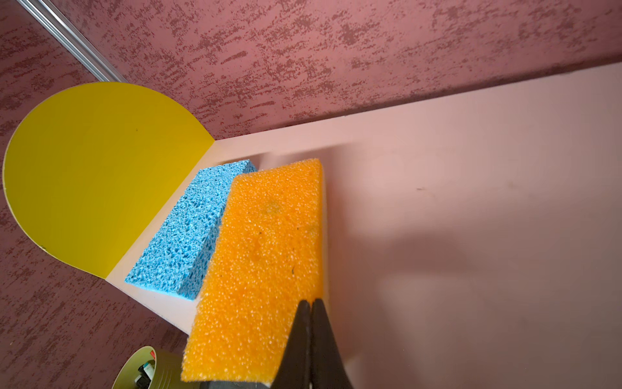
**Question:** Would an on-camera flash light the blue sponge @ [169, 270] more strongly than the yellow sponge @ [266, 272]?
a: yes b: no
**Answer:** b

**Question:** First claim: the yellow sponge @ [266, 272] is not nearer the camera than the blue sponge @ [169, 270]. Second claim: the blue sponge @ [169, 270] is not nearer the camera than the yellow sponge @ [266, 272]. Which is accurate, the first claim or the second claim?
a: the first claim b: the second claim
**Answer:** b

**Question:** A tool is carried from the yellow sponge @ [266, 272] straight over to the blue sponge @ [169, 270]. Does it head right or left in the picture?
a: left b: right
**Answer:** a

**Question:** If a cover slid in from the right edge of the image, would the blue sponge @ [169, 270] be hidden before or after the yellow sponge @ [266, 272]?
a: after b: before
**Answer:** a

